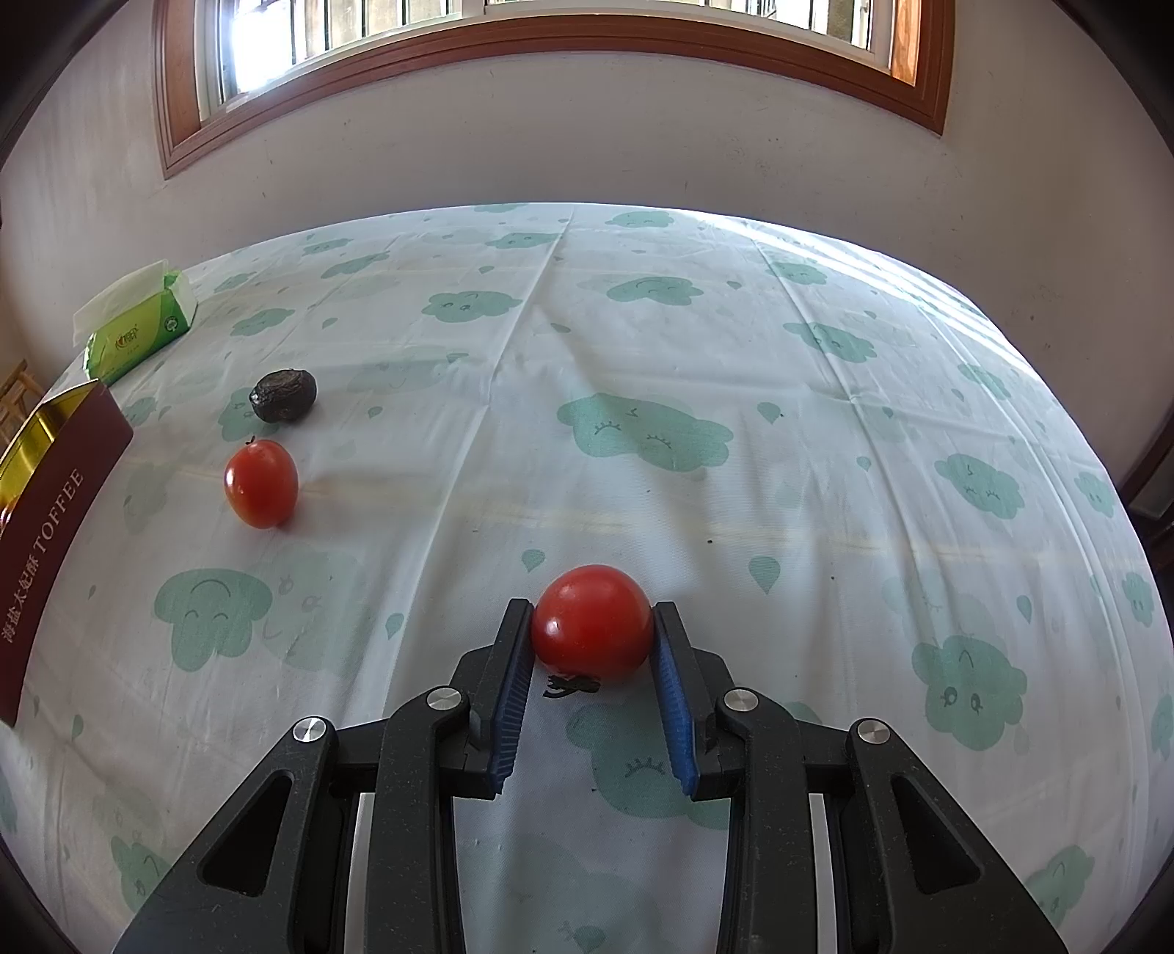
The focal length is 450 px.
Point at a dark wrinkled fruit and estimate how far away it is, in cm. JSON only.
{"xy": [283, 395], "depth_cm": 17.6}
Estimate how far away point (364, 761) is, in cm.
6.2
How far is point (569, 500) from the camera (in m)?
0.159
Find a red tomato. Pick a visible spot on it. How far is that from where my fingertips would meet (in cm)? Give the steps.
Where the fingertips would meet: pixel (591, 621), depth ≈ 12.9 cm
Red tomato: pixel (593, 617), depth ≈ 10.2 cm
Forward = object depth − fingertip depth = 10.2 − 12.9 = -2.7 cm
Right of the fingertips ≈ 0.0 cm
Down from the fingertips ≈ -0.9 cm
Distance = √(forward² + right² + down²) = √((-2.7)² + 0.0² + (-0.9)²) = 2.8 cm
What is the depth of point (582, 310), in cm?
25.4
